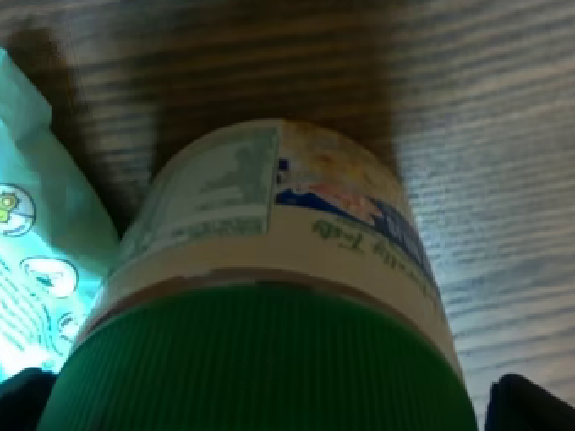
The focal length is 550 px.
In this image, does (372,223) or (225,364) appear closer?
(225,364)

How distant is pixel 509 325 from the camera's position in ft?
0.513

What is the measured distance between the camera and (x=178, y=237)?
86 mm

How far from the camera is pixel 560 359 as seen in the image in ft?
0.534

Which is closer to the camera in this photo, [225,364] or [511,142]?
[225,364]

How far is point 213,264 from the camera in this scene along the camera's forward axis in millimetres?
78

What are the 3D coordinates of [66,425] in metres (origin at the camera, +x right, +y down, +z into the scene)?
(-0.026, 0.025, 0.065)

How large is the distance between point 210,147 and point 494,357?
107mm

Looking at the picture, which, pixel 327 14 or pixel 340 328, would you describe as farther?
pixel 327 14

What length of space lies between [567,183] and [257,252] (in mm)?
90

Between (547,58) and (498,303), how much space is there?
0.223 ft

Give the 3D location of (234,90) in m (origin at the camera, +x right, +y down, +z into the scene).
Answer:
(-0.012, -0.028, 0.122)

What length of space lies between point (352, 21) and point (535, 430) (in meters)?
0.082

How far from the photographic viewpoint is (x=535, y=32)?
0.113m

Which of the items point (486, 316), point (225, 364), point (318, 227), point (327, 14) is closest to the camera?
point (225, 364)

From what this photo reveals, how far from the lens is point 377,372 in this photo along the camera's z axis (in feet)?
0.223

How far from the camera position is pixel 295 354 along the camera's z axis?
66 millimetres

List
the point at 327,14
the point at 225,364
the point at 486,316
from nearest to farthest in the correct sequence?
the point at 225,364 < the point at 327,14 < the point at 486,316

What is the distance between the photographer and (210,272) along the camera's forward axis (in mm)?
77

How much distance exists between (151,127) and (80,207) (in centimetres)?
2.4

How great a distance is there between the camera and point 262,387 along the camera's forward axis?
0.202ft

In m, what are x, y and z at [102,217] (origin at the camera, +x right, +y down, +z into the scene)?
(-0.044, 0.000, 0.130)

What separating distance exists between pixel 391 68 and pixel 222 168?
0.045 m
